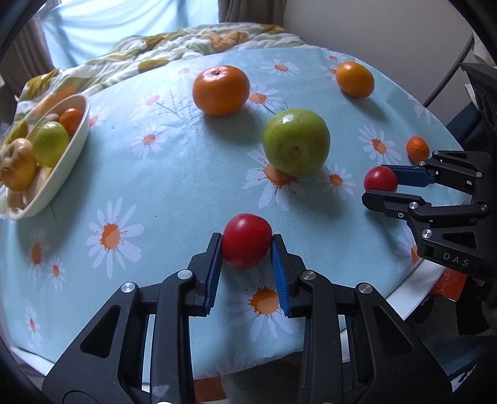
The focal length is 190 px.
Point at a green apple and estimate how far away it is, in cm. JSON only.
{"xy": [295, 138], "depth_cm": 12.2}
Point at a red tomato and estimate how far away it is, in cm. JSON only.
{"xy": [247, 236], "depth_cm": 10.6}
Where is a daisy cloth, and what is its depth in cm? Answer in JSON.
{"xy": [161, 174], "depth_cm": 15.4}
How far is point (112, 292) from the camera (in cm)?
10.5
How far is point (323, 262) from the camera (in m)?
0.124
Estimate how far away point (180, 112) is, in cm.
19.0
